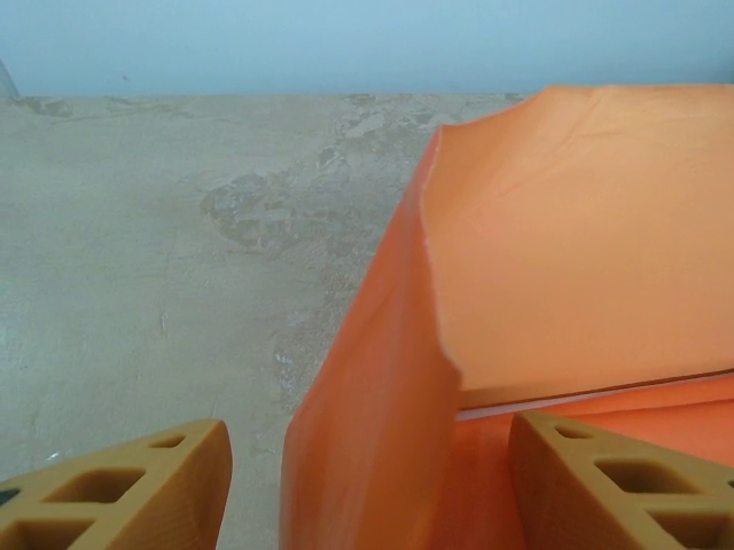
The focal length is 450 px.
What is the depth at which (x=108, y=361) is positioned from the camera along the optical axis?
0.811 feet

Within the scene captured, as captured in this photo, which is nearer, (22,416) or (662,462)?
(662,462)

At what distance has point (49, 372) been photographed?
239 millimetres

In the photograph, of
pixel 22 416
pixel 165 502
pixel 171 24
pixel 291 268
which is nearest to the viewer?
pixel 165 502

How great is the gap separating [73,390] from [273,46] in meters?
0.358

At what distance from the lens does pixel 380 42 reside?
461 millimetres

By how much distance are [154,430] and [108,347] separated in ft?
0.193

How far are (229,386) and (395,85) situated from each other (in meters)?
0.389

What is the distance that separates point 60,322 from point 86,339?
21 mm

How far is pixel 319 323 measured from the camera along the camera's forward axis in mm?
279

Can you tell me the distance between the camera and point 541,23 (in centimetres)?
48.5

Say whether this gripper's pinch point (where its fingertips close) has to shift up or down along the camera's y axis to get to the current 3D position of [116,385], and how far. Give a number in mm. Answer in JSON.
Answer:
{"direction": "down", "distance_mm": 27}

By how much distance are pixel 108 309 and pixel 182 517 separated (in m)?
0.231

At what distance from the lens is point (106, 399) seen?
0.235m

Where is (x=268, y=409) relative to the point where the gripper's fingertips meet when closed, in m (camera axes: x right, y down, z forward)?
(-0.052, 0.041, 0.149)

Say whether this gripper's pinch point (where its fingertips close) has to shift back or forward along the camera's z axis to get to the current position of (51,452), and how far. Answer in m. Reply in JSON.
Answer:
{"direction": "forward", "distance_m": 0.123}

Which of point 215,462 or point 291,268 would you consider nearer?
point 215,462

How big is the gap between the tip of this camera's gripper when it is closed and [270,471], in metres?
0.153

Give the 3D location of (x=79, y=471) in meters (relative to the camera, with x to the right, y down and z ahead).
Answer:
(-0.045, 0.032, 0.070)

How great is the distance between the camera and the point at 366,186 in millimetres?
362

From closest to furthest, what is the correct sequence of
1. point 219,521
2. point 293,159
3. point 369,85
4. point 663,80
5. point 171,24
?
point 219,521
point 293,159
point 171,24
point 369,85
point 663,80

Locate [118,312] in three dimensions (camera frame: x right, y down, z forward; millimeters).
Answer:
(-146, 24, 266)

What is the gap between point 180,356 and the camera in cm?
25.4

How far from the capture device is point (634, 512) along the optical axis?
5.7 cm

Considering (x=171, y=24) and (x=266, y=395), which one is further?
(x=171, y=24)

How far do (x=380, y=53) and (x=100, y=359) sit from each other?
393mm

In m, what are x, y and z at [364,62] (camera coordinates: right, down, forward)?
(0.002, -0.223, 0.472)
